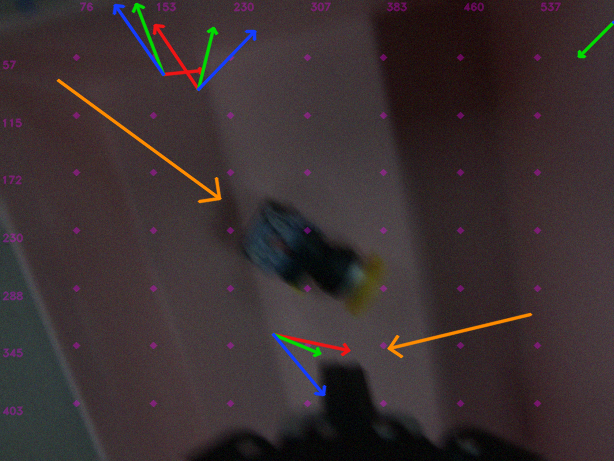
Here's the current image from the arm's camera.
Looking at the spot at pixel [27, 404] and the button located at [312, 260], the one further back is the spot at pixel [27, 404].
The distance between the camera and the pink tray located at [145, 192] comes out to 0.263 metres.
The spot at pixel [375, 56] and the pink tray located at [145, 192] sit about 0.153 metres from each other.
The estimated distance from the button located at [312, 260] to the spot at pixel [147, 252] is 0.104 metres.
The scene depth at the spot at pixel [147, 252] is 0.271 metres.
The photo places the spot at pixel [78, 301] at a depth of 0.193 metres.
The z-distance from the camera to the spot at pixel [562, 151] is 0.208 metres.
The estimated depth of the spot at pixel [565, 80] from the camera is 0.195 metres.
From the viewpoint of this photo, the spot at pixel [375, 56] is 0.246 metres away.
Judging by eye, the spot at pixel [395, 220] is 0.270 metres from the camera.
